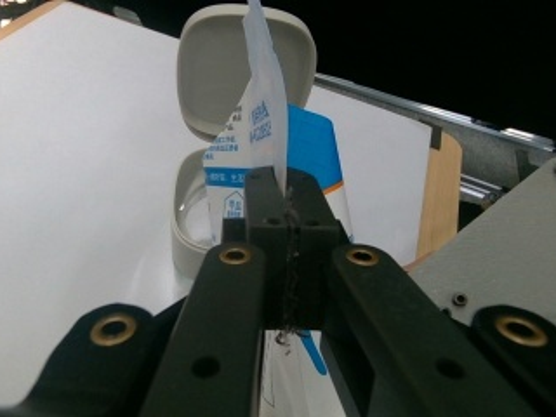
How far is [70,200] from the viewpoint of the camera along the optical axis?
12.05 inches

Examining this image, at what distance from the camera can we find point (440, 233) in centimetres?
37.4

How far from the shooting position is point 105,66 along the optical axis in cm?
42.0

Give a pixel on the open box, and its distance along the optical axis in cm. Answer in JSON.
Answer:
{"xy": [219, 79], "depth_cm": 20.9}

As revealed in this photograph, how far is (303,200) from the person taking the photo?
0.336 ft

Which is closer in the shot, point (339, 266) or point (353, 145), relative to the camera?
point (339, 266)

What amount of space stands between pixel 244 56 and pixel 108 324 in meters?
0.172

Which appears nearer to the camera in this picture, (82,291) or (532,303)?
(532,303)

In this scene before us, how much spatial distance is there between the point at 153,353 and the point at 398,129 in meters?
0.433

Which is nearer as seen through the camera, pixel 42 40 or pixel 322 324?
pixel 322 324

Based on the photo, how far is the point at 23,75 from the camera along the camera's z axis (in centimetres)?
38.7

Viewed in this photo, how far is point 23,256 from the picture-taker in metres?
0.269

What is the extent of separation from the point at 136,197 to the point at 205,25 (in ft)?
0.599

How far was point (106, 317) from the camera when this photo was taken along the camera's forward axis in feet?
0.204

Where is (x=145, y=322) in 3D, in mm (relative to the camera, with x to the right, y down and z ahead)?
(-22, 19, 62)

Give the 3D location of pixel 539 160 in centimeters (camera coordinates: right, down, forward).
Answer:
(100.2, -18.4, 151.4)

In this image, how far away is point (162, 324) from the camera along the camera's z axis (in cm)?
6.5

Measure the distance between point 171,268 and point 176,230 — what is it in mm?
111
